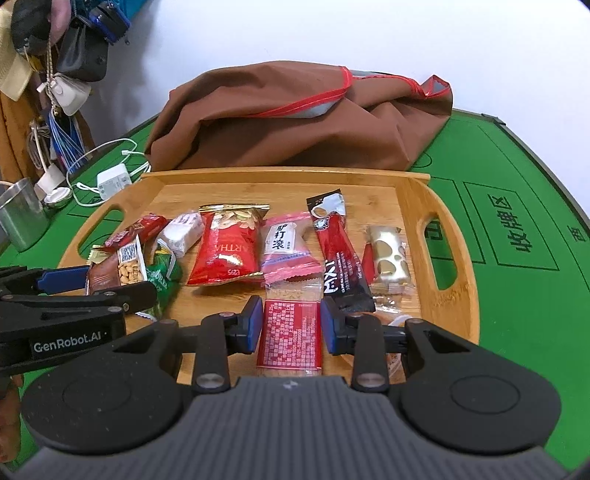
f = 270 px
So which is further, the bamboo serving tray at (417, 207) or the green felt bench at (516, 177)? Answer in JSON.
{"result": "green felt bench"}
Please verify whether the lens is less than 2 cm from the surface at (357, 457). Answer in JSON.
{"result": false}
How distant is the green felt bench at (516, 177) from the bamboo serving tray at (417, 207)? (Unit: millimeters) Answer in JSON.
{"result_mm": 276}
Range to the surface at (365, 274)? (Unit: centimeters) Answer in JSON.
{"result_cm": 19.8}
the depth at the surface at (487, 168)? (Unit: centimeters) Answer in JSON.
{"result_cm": 35.7}
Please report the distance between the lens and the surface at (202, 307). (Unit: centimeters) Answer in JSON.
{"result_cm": 19.9}
